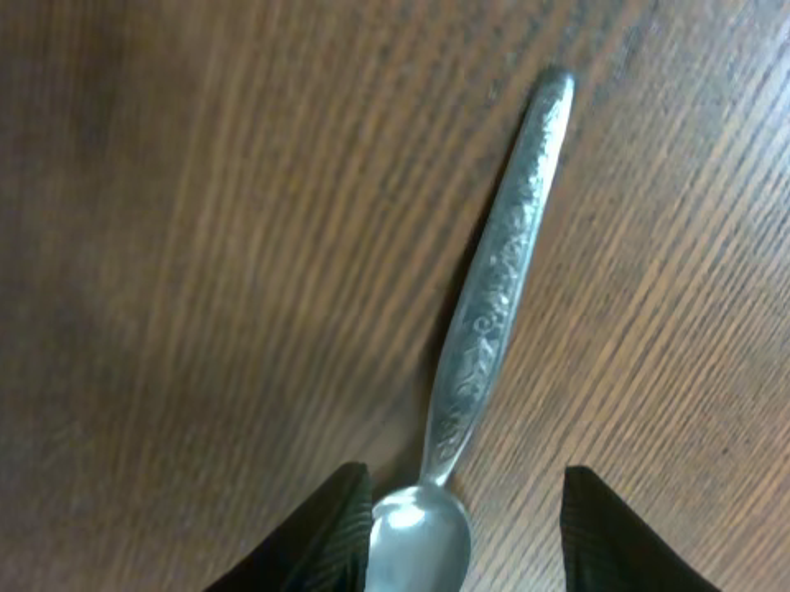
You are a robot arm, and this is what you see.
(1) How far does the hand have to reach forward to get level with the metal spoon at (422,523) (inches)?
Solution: 0.8 inches along the approach axis.
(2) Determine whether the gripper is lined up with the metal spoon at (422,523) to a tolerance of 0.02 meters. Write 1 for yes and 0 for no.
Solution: 0
